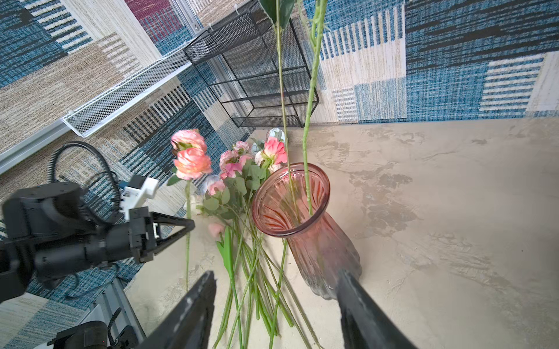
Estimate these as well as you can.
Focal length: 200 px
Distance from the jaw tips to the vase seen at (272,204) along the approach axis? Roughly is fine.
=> about 6 inches
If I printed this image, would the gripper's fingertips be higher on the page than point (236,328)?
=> yes
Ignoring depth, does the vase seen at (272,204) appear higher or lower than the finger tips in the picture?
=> higher
